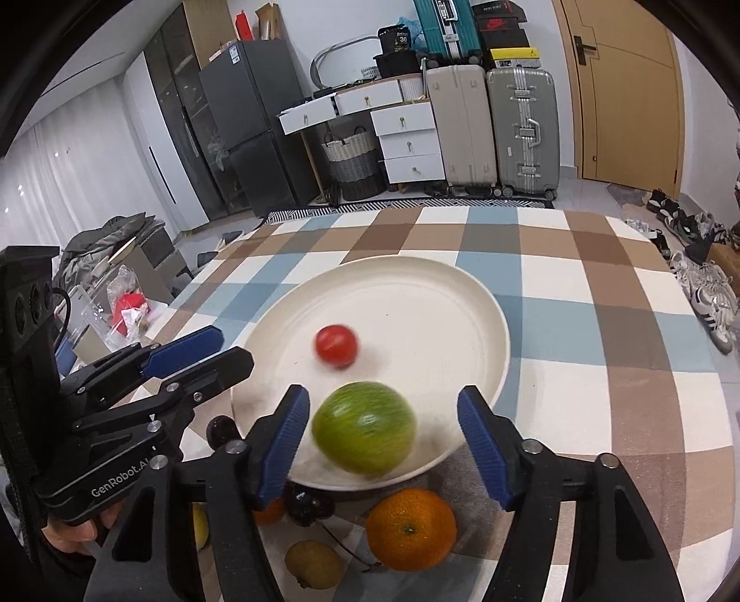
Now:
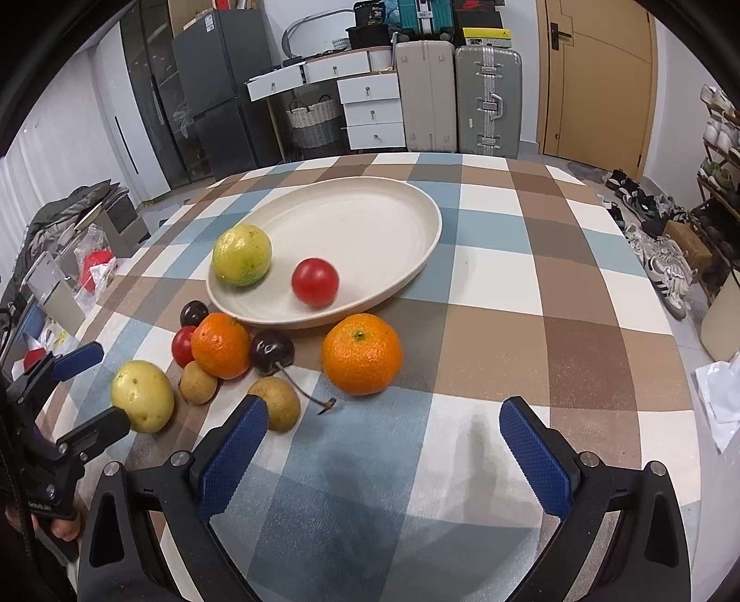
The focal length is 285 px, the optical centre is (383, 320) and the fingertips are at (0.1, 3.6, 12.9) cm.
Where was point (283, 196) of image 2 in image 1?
[316, 278]
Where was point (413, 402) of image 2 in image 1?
[468, 569]
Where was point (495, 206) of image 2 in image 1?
[562, 290]
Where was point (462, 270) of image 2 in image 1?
[528, 398]
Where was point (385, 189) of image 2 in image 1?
[434, 273]
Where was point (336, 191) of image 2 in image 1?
[377, 272]
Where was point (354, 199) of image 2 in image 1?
[399, 283]
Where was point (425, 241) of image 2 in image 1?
[488, 361]
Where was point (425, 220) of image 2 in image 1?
[487, 327]
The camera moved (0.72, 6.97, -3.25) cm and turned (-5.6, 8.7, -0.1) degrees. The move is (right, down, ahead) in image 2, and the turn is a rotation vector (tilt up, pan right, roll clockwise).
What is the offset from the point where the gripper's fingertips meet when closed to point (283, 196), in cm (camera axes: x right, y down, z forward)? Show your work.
Match in image 1: (316, 278)
Lens distortion: too large to triangulate
Depth by eye ≈ 27.3 cm
Right of the camera ≈ -10.8 cm
Down from the camera ≈ -13.4 cm
From the fingertips = (right, down, depth) - fingertips = (-10.8, -13.4, 27.3) - (0.1, 3.6, 12.9) = (-10.9, -17.0, 14.4) cm
Is that point where the fingertips would close? no
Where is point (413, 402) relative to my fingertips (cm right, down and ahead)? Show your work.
Match in image 1: (468, 569)
Lens distortion: too large to triangulate
Depth by eye ≈ 14.5 cm
Right of the camera = (x - centre x) × depth / focal length = (413 - 383) × 14.5 / 285 = 1.5 cm
Down from the camera = (y - centre y) × depth / focal length = (402 - 320) × 14.5 / 285 = 4.2 cm
From the fingertips = (right, down, depth) - fingertips = (1.5, 4.2, 14.5) - (0.1, 3.6, 12.9) = (1.4, 0.6, 1.6) cm
Is that point where the fingertips would close? maybe
